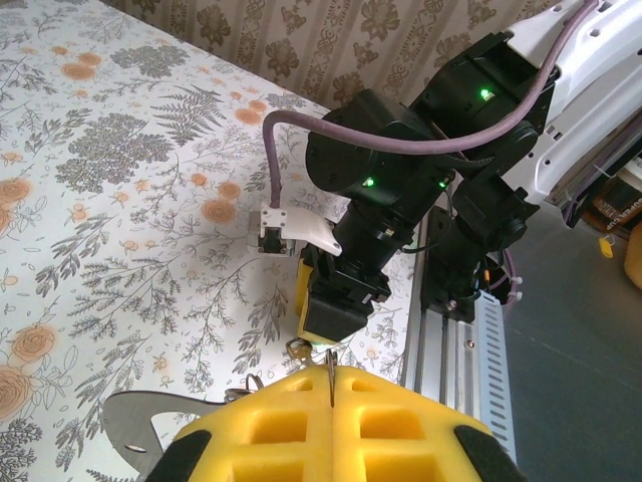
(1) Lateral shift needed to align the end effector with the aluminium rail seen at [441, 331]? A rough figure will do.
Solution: Right: 0.14 m
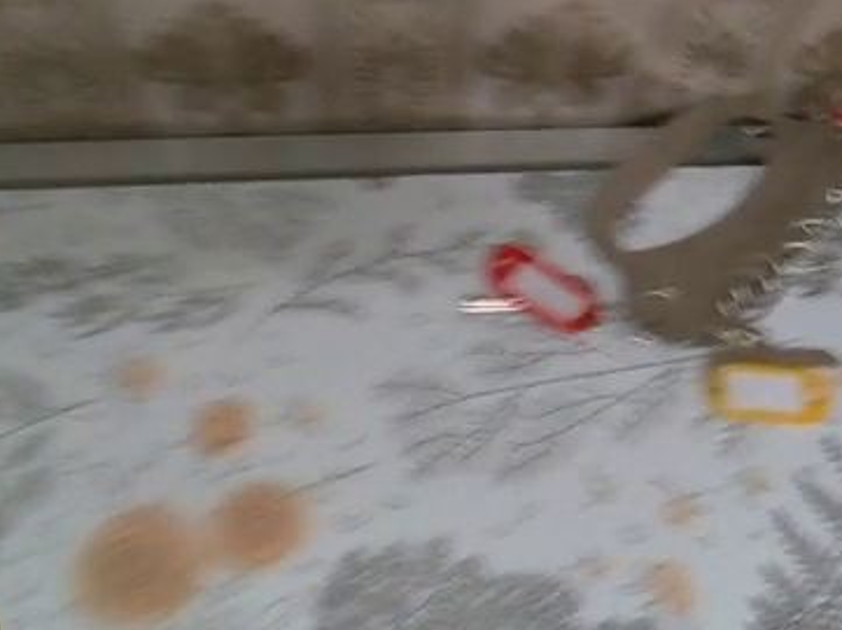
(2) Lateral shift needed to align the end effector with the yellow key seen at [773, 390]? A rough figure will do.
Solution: Right: 0.13 m
